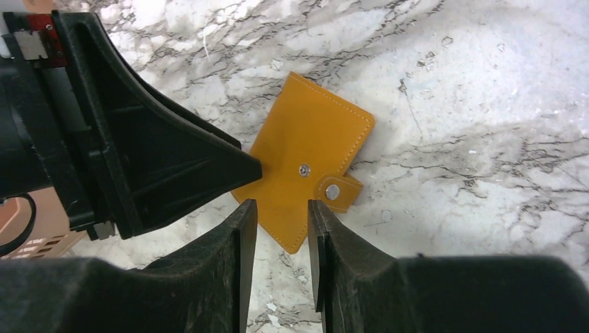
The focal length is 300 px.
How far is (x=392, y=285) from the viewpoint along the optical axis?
38 mm

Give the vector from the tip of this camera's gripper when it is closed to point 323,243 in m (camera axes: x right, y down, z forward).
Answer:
(0.015, 0.005, -0.057)

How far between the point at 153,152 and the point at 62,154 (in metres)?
0.036

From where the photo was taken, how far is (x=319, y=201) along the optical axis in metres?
0.142

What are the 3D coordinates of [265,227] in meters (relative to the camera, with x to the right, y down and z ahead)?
(-0.023, 0.043, 0.221)

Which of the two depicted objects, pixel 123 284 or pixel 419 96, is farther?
pixel 419 96

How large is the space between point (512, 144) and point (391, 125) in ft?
0.220

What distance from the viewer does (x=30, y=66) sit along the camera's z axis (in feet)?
0.352

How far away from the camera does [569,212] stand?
6.05 inches

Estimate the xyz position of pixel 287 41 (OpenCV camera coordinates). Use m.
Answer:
(-0.007, -0.098, 0.233)

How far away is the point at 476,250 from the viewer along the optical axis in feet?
0.567

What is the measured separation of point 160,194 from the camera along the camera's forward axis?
15.7 centimetres

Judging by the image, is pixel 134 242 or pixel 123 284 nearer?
pixel 123 284

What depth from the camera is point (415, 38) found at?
18.9cm

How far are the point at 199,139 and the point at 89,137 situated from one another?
0.049 metres

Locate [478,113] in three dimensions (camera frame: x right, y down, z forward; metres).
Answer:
(0.105, -0.032, 0.173)

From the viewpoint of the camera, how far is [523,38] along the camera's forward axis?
16.3 centimetres

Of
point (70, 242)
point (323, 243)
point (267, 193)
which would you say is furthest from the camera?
point (70, 242)

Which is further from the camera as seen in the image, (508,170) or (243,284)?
(508,170)

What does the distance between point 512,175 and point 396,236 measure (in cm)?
7.4

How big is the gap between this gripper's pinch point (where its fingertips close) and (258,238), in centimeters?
10.4

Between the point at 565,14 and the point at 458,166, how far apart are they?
0.306 feet

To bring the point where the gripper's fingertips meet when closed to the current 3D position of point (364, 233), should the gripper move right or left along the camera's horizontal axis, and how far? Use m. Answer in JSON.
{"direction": "right", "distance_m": 0.053}

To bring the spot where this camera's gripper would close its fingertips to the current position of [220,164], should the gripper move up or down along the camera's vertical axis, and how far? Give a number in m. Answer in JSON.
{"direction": "up", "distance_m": 0.021}

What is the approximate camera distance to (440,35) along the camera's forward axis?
0.183 m

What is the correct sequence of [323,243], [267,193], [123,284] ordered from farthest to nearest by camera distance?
[267,193] → [323,243] → [123,284]

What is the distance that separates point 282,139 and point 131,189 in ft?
0.339
